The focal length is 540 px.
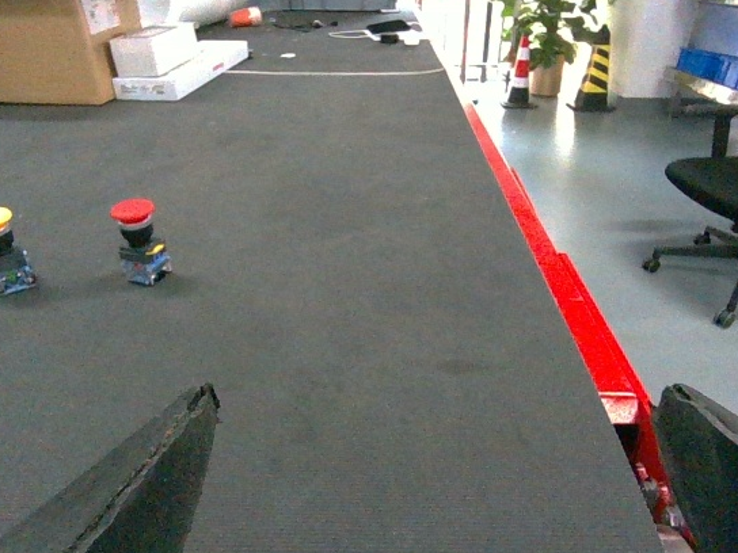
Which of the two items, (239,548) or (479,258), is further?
(479,258)

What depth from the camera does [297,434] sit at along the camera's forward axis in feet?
1.241

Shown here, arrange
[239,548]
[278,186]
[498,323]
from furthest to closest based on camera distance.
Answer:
[278,186] → [498,323] → [239,548]

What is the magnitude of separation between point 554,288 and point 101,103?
3.413 ft

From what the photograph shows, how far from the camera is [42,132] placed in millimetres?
1006

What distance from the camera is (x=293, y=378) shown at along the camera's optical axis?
1.401 feet

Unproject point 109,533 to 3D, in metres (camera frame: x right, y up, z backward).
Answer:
(-0.032, -0.032, -0.067)

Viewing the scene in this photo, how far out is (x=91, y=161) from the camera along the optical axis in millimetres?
873

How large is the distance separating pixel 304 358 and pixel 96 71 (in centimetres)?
98.3

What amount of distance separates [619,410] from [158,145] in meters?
0.834

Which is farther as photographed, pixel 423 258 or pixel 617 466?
pixel 423 258

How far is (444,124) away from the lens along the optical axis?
1.041 m

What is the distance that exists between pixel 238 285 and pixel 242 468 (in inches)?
9.04

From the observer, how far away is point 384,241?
633mm

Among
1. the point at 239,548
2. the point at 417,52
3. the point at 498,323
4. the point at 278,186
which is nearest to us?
the point at 239,548

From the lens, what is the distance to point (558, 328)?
0.484 meters

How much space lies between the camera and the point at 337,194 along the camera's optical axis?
75.8 centimetres

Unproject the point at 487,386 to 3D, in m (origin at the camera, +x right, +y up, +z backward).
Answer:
(0.091, -0.086, -0.418)

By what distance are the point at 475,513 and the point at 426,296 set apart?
239 mm

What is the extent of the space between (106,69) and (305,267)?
87.2 cm

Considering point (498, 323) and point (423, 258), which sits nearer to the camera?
point (498, 323)

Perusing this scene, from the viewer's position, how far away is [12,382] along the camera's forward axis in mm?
426

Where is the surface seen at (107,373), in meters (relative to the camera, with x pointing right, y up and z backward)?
(-0.206, -0.077, -0.434)
